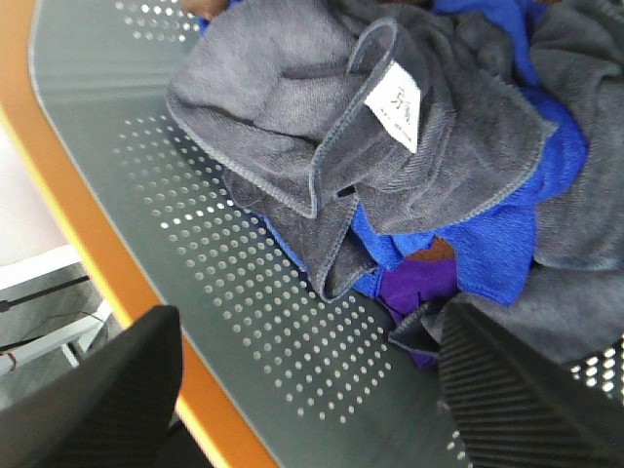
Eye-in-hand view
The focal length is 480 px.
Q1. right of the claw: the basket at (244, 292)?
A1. No.

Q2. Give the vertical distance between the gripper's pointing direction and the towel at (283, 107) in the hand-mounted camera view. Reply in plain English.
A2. Target offset 32 mm up.

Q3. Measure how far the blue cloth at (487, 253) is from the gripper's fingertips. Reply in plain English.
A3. The fingertips are 182 mm from the blue cloth at (487, 253).

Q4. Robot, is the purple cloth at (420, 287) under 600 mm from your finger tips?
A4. Yes.

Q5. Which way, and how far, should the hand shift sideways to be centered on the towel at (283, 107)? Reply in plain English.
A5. For the towel at (283, 107): 12 mm left.

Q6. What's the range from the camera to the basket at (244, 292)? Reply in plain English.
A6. 316 mm, roughly.

